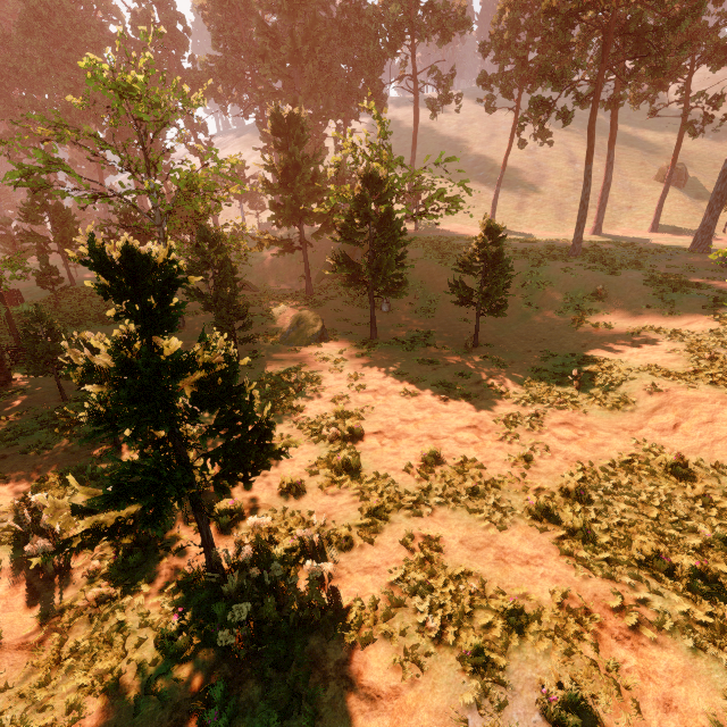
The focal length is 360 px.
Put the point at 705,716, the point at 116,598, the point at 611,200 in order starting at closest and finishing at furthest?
the point at 705,716 → the point at 116,598 → the point at 611,200

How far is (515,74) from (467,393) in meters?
35.2

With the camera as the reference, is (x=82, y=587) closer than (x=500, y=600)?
No

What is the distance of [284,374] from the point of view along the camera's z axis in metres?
15.9

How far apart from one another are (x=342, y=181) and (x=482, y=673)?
42208 mm

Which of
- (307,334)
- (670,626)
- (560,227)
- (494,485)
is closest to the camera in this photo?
(670,626)

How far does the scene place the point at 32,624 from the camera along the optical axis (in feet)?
20.3

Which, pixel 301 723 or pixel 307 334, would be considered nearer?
pixel 301 723

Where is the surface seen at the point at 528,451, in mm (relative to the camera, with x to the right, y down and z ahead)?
(4675, 2490, 10281)

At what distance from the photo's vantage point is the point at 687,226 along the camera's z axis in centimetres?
3934

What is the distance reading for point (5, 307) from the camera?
59.9ft

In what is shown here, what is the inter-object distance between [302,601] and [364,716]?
1.83 m

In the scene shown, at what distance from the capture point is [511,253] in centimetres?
2827

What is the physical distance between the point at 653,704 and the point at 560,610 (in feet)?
4.66

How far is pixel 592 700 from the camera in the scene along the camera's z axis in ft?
16.3

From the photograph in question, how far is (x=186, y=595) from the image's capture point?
6586 mm

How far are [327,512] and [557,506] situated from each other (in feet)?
17.2

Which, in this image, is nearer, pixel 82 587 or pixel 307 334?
pixel 82 587

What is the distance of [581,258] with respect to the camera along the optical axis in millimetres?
26297

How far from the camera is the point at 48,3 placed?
37156mm

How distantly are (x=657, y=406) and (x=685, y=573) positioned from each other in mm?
6581

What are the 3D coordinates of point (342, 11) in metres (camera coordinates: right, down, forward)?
(-2.20, -36.75, 38.00)

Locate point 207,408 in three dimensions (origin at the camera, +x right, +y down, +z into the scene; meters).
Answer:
(-2.53, 0.73, 5.89)
